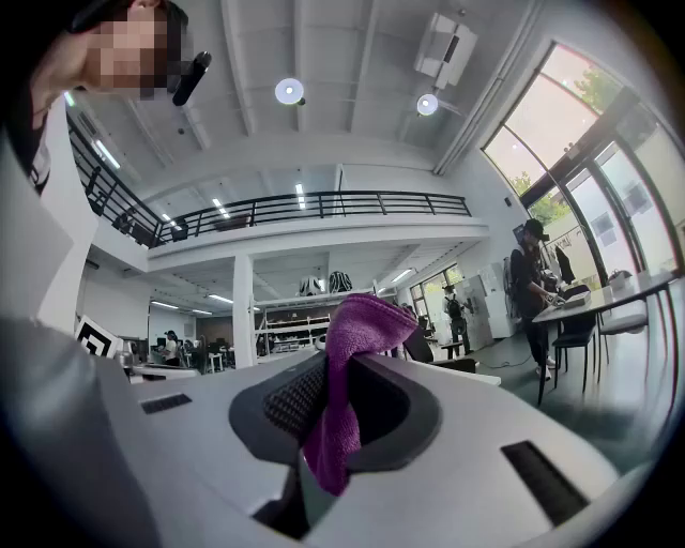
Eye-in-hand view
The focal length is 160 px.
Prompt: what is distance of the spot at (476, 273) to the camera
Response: 3.36 m

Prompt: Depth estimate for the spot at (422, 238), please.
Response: 2.76 m

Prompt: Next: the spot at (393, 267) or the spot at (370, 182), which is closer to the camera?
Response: the spot at (370, 182)

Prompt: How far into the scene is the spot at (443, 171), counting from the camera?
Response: 3.81 m

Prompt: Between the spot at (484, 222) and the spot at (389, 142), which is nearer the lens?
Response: the spot at (484, 222)

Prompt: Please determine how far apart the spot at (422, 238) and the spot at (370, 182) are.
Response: 1.83 m

